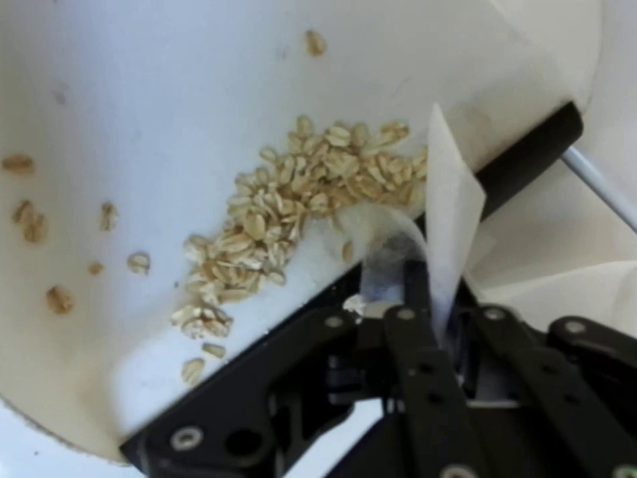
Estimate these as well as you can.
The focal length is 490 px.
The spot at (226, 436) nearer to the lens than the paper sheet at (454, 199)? Yes.
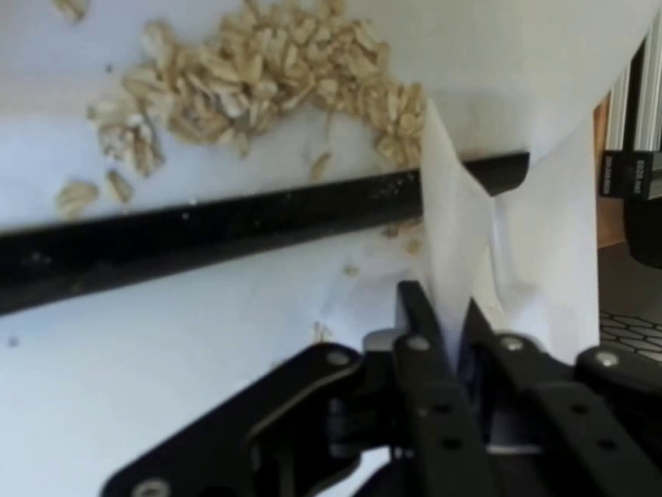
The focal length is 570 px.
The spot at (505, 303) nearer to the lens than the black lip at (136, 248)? No.
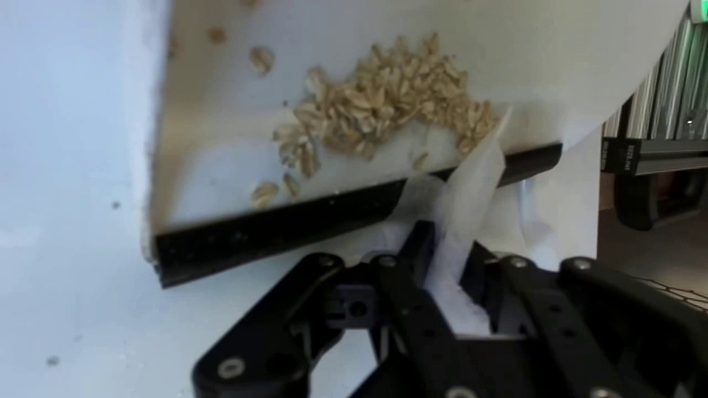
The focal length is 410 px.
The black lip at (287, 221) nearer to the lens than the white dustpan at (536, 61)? Yes.
